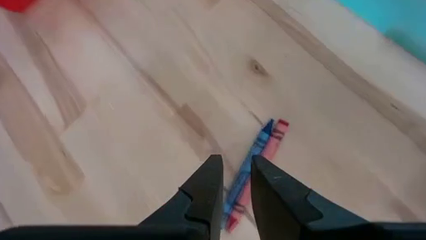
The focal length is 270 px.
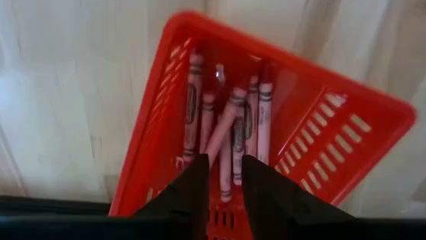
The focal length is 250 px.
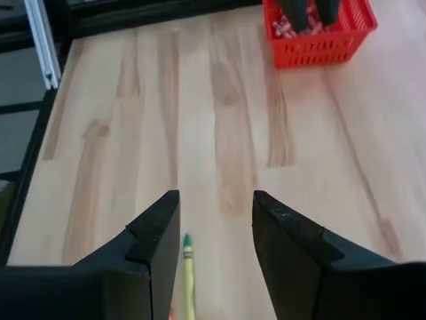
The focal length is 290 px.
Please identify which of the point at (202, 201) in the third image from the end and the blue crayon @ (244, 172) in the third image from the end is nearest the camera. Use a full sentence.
For the point at (202, 201) in the third image from the end versus the blue crayon @ (244, 172) in the third image from the end, closer to the camera is the point at (202, 201) in the third image from the end.

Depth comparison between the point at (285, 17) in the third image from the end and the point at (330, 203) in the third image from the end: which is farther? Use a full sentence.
When the point at (285, 17) in the third image from the end and the point at (330, 203) in the third image from the end are compared by camera distance, the farther is the point at (285, 17) in the third image from the end.

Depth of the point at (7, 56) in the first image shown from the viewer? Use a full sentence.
The distance from the camera to the point at (7, 56) in the first image shown comes out to 28 centimetres.

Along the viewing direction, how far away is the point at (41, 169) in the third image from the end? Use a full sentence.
The point at (41, 169) in the third image from the end appears at a camera distance of 25 centimetres.

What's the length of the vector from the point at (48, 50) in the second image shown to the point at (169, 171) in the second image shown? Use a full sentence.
The distance of the point at (48, 50) in the second image shown from the point at (169, 171) in the second image shown is about 11 centimetres.

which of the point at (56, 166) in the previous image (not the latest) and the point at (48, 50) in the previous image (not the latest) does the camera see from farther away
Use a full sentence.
Comparing the point at (48, 50) in the previous image (not the latest) and the point at (56, 166) in the previous image (not the latest), the more distant object is the point at (56, 166) in the previous image (not the latest).

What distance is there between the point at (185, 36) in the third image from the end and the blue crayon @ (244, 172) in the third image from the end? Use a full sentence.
Taking depth into account, the point at (185, 36) in the third image from the end and the blue crayon @ (244, 172) in the third image from the end are 12 centimetres apart.

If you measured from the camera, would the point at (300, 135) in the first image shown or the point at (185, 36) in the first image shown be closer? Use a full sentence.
Checking the point at (300, 135) in the first image shown against the point at (185, 36) in the first image shown, the one with less depth is the point at (300, 135) in the first image shown.

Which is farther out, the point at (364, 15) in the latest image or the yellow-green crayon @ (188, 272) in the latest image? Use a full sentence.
Between the point at (364, 15) in the latest image and the yellow-green crayon @ (188, 272) in the latest image, the object deeper in the scene is the point at (364, 15) in the latest image.

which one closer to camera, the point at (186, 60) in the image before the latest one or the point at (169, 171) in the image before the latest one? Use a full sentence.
Checking the point at (186, 60) in the image before the latest one against the point at (169, 171) in the image before the latest one, the one with less depth is the point at (186, 60) in the image before the latest one.

